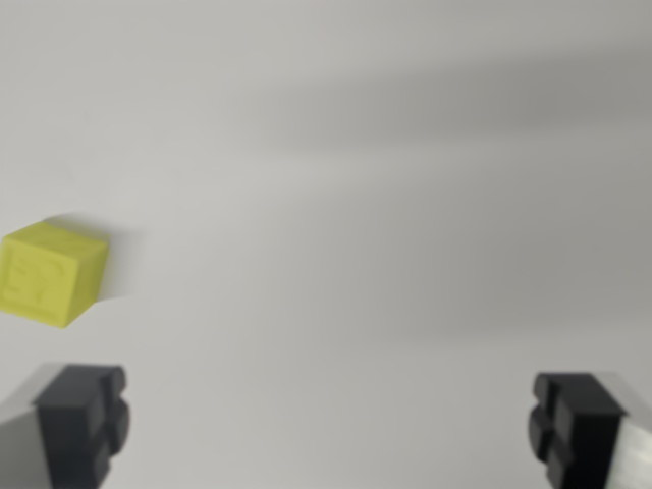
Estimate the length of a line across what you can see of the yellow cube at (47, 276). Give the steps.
Real span ≈ 7.1 cm
Edges: (35, 319), (61, 228)
Span in the image = √((61 - 35)² + (319 - 228)²) = 95 px
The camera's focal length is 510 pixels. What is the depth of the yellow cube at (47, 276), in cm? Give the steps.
Depth = focal length × real span / span in the image = 510 × 7.1 / 95 = 38.1 cm
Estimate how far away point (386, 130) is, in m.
0.393
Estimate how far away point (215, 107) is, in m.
0.386
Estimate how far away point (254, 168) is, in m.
0.397
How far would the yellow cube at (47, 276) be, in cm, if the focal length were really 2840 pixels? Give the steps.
Depth = focal length × real span / span in the image = 2840 × 7.1 / 95 = 212.3 cm
